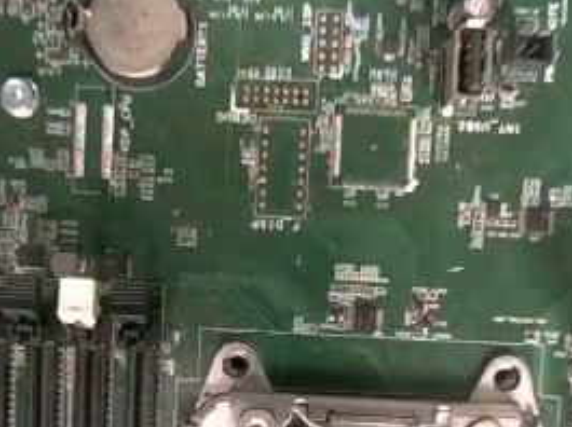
Prompt: How far does the green motherboard located at (352,130) lie from the point of view of this shot (cm)?
Response: About 18.0 cm.

Prompt: How far from the point at (115,380) is the green motherboard located at (352,130) (cm)?
Response: That's roughly 7.1 cm.

Prompt: What's the distance between the point at (180,205) and the point at (320,307) (cm)?
Response: Around 3.6 cm.

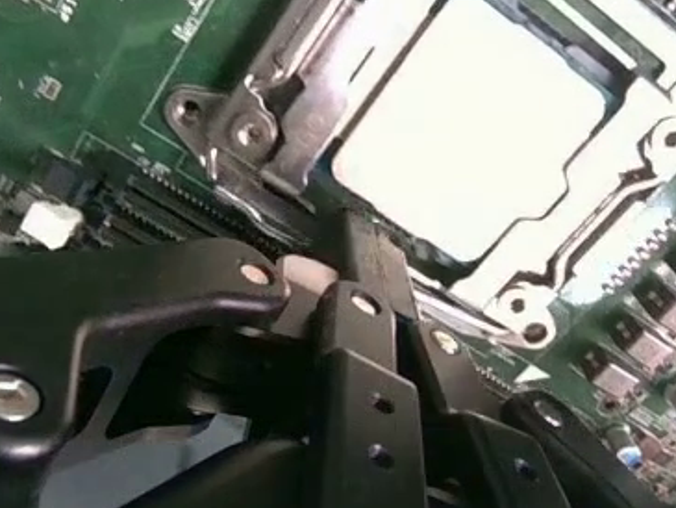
Prompt: How far does the cpu located at (484,121) lie from the point of view of this shot (cm)?
Response: About 14.6 cm.

Prompt: How far from the point at (328,21) is the cpu located at (484,121) (cm)?
Response: That's roughly 3.6 cm.

Prompt: What's the distance between the point at (319,486) and the point at (149,130) (cm)?
Response: Around 9.9 cm.

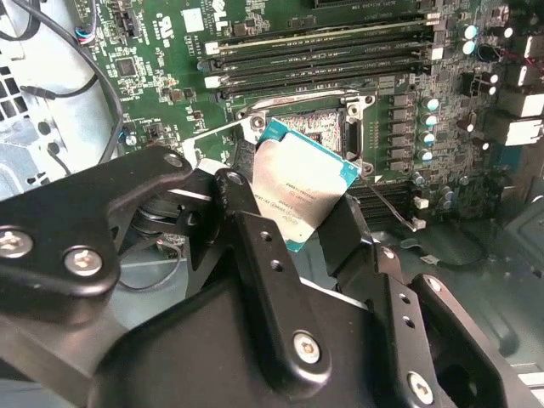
Prompt: How far does the point at (77,46) lie from the point of view of this shot (cm)?
Response: About 21.7 cm.

Prompt: How far from the cpu located at (303,183) is the point at (235,127) (cm)?
Response: That's roughly 13.0 cm.

Prompt: What's the distance between the point at (459,143) and the point at (55,138) (cm)?
Response: Around 32.6 cm.

